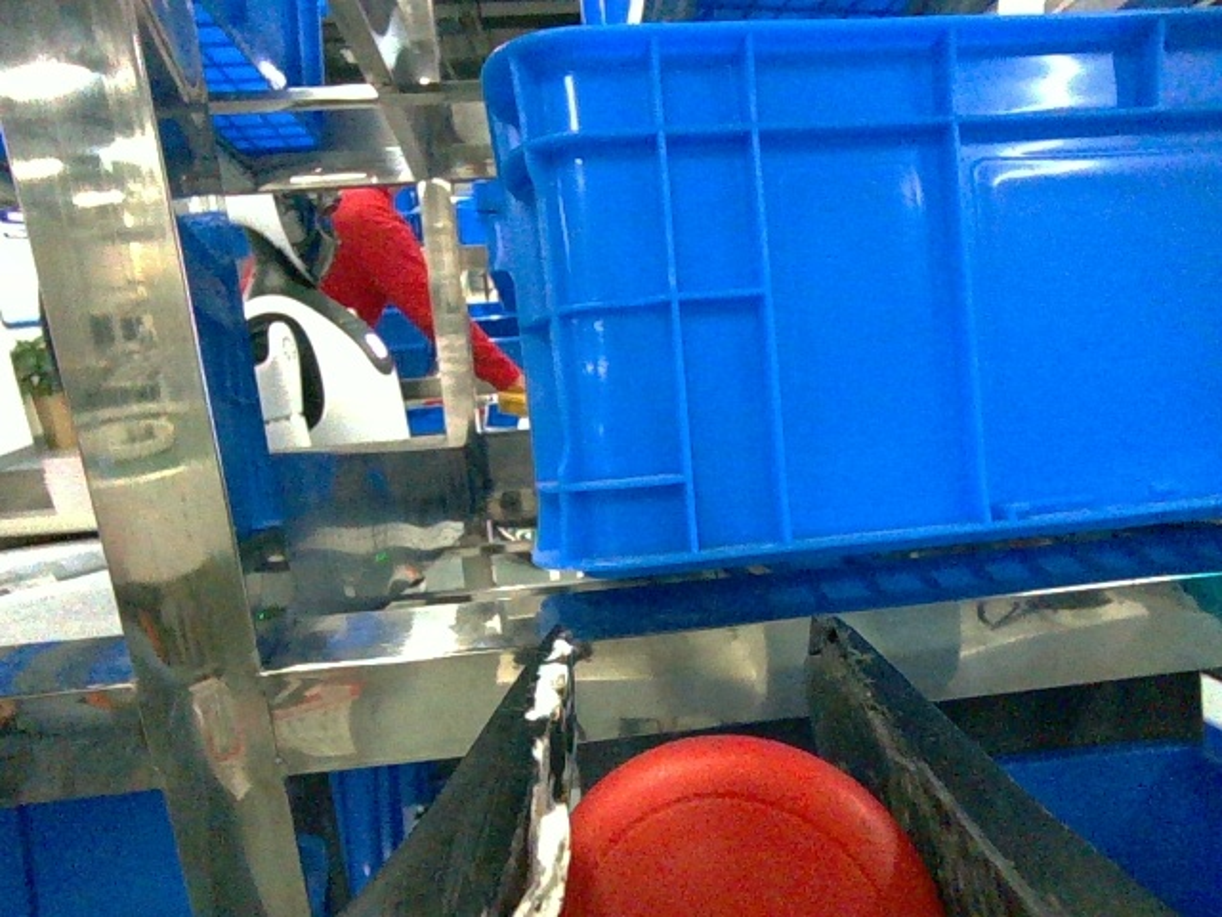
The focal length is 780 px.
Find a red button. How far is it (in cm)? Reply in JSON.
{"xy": [736, 831], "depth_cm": 7.0}
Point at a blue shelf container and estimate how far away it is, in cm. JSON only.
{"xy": [860, 287], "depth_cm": 23.5}
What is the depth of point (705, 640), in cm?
25.8
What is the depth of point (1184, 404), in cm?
25.1
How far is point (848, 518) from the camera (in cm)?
23.8
